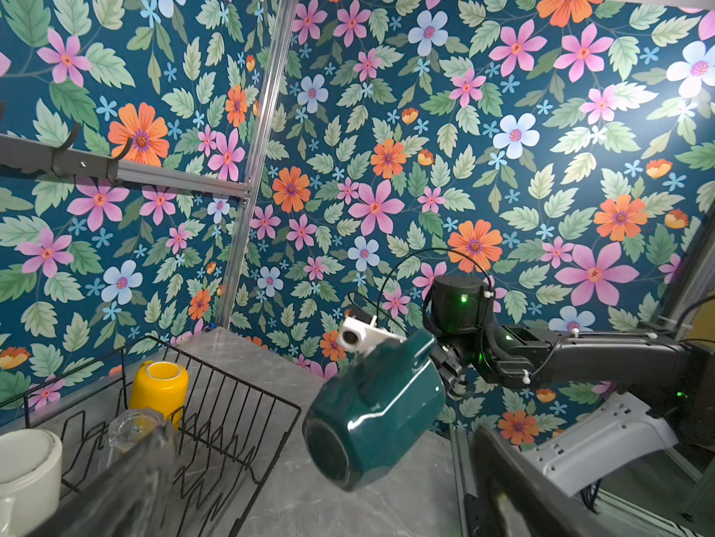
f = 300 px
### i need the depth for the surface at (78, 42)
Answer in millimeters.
376

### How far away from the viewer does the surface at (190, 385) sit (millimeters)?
614

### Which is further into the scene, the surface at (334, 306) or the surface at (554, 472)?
surface at (334, 306)

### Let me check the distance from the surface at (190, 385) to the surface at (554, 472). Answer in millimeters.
661

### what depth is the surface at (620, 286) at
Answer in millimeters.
715

